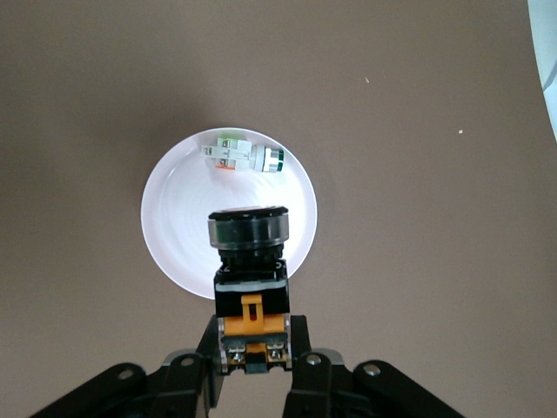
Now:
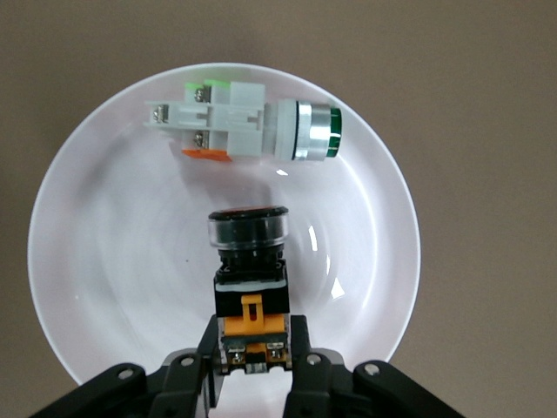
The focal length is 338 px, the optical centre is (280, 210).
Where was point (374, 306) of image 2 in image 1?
[297, 239]
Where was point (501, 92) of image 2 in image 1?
[361, 143]
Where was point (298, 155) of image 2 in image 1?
[264, 170]
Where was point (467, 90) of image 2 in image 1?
[345, 141]
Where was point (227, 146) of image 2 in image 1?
[235, 166]
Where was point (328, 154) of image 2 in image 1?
[277, 170]
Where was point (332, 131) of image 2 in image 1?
[279, 159]
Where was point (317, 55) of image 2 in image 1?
[275, 121]
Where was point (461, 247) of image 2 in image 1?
[340, 215]
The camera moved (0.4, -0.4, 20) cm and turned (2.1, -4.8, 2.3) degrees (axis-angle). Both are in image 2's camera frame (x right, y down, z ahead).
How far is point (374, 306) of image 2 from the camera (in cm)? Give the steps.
Match in image 1: (297, 239)
Lens distortion: small
Corrected for the turn = (297, 239) rotated by (-2.1, 4.8, -2.3) degrees = (327, 251)
Disparity in y = 251 - 306 = -55 px
Pixels from centre = 251 - 210 = 41 px
Depth = (focal length · move down - pixels from centre · move ahead) / disparity = (338 · (-0.4) - 41 · 20) / (-55) = (-135.2 - 820) / (-55) = -955.2 / (-55) = 17.4 cm
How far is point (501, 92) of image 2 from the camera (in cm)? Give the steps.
Match in image 1: (361, 143)
Lens distortion: small
Corrected for the turn = (361, 143) rotated by (-2.1, 4.8, -2.3) degrees = (388, 151)
Disparity in x = 388 - 501 = -113 px
Pixels from centre = 388 - 280 = 108 px
Depth = (focal length · move right - pixels from centre · move ahead) / disparity = (338 · 0.4 - 108 · 20) / (-113) = (135.2 - 2160) / (-113) = -2024.8 / (-113) = 17.9 cm
